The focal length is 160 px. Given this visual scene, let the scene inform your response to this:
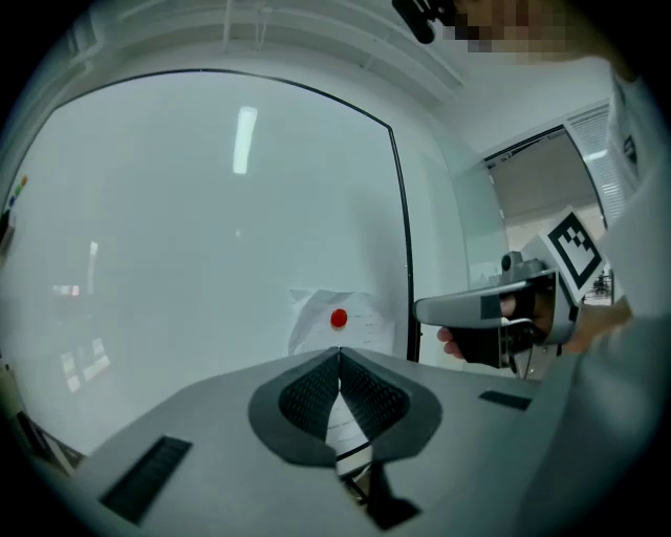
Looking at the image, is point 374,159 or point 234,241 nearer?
point 234,241

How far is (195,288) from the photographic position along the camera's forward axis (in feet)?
0.520

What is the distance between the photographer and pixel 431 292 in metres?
0.406

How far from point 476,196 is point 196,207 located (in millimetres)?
1030

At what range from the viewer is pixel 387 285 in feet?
1.020

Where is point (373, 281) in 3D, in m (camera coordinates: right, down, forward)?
(0.072, 0.026, 0.295)

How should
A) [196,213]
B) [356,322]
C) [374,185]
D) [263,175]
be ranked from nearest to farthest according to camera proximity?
[196,213] < [263,175] < [356,322] < [374,185]

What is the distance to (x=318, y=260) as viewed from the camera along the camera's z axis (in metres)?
0.244

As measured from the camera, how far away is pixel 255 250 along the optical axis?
20.0cm

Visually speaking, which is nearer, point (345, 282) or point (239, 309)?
point (239, 309)

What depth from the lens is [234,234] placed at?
188 millimetres

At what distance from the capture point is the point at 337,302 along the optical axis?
0.254 meters

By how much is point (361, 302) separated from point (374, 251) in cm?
10.3

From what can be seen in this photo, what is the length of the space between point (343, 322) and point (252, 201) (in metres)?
0.235

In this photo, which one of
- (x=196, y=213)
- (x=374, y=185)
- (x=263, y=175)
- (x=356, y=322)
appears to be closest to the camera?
(x=196, y=213)

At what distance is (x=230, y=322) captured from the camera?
176mm

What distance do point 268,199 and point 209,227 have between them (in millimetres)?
92

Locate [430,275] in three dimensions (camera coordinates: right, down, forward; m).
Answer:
(0.266, 0.020, 0.408)

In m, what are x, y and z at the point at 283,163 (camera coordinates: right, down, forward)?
(-0.087, -0.175, 0.228)

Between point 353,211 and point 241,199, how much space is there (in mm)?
191

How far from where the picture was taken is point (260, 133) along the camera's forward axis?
0.687 ft

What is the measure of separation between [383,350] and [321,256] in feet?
0.743

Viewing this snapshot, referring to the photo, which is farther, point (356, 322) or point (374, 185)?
point (374, 185)
